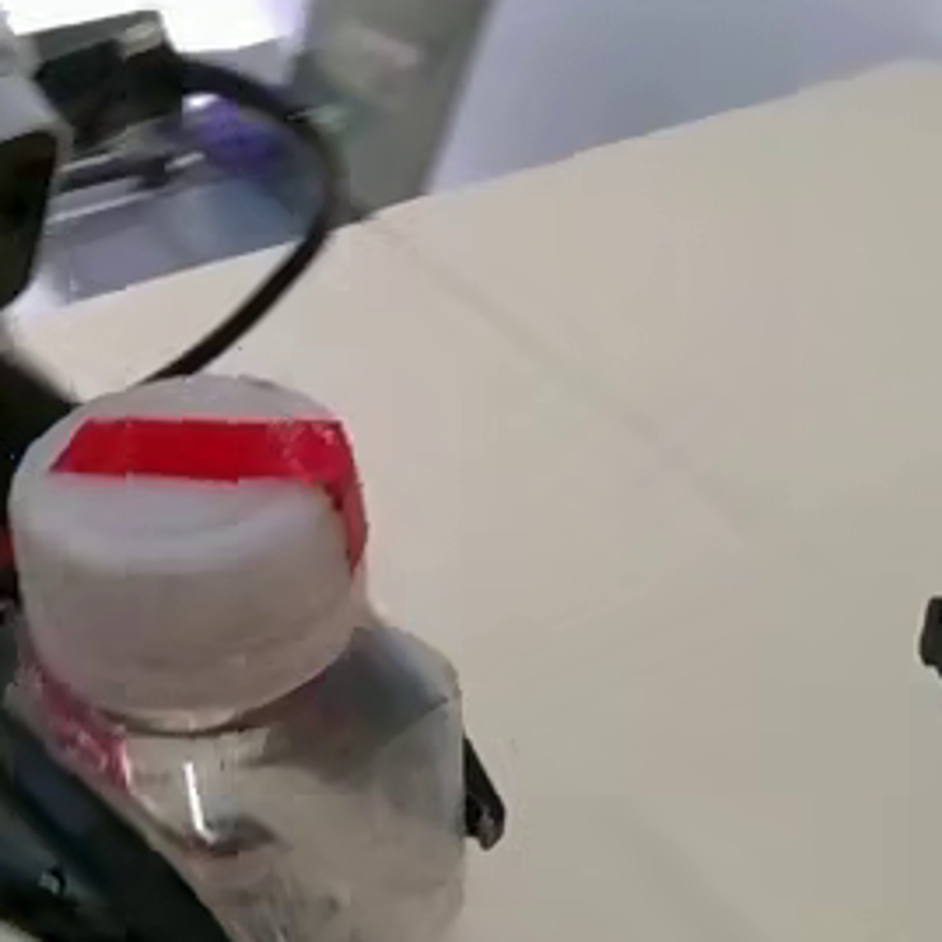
Prompt: Any idea how wide the white cap is?
A. 5.4 centimeters B. 1.6 centimeters C. 3.6 centimeters D. 2.4 centimeters
Response: C

Prompt: I want to know how far the white cap @ 176,593 is from the bottle @ 215,674.
Response: 1.0 centimeters.

Prompt: depth from camera for the white cap
A. 8.5 centimeters B. 13.9 centimeters
Response: B

Prompt: Depth estimate for the red label strip @ 145,446, please.
A. 15.3 centimeters B. 7.6 centimeters
Response: A

